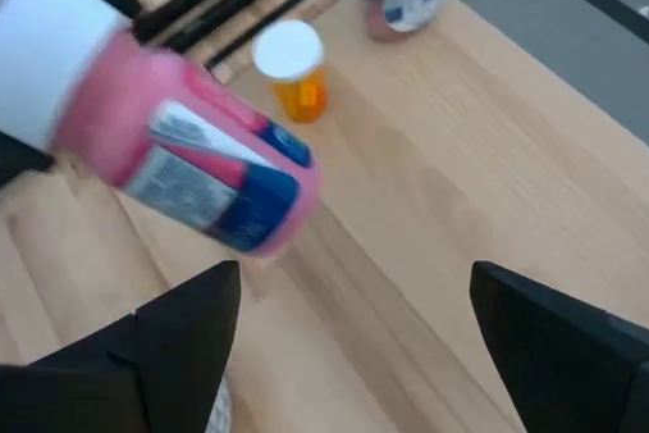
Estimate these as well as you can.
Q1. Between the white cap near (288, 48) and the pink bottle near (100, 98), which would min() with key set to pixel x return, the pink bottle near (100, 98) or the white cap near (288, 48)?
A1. The pink bottle

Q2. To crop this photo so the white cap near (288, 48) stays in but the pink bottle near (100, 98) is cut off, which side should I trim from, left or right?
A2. Left

